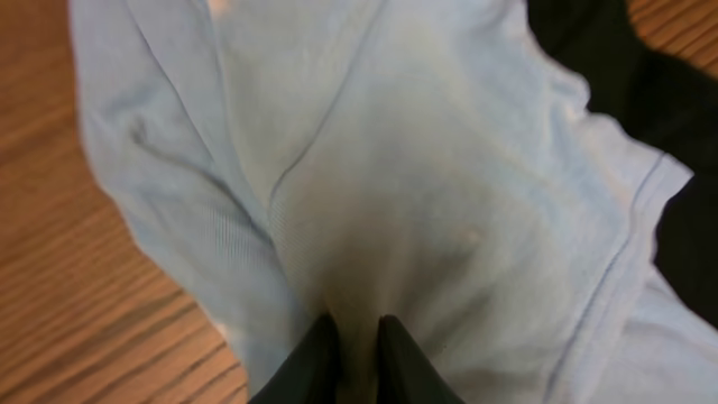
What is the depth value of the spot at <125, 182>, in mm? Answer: approximately 138 millimetres
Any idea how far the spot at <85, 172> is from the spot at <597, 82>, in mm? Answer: approximately 228 millimetres
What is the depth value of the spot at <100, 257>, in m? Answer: approximately 0.143 metres
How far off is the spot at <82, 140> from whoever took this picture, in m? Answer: approximately 0.150 metres
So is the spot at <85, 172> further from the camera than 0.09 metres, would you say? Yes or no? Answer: yes
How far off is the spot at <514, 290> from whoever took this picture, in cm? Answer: approximately 12.8 centimetres
